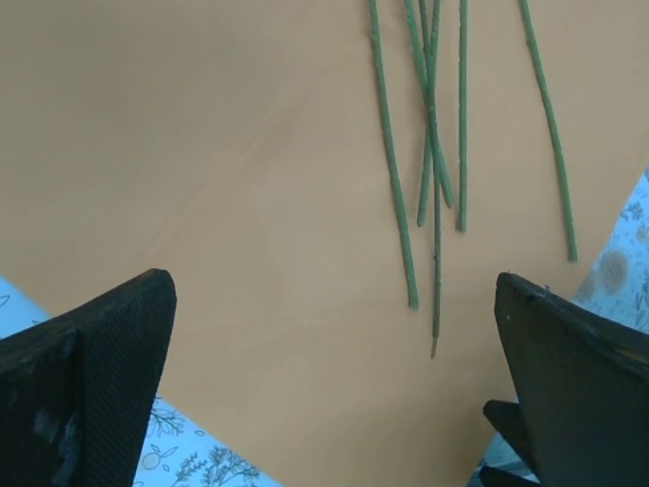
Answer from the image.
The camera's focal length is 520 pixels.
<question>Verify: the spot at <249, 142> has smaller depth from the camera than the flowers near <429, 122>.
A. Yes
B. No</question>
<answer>A.</answer>
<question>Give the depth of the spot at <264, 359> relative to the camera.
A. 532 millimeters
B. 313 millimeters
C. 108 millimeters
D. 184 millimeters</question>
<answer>B.</answer>
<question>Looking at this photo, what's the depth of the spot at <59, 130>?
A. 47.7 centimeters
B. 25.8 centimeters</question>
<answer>B.</answer>
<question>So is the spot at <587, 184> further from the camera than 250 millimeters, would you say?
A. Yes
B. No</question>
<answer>A.</answer>
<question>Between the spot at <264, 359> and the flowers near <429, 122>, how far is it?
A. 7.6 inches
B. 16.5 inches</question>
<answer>A.</answer>
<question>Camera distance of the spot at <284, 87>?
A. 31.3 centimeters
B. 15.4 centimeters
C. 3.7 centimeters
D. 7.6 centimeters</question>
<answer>A.</answer>
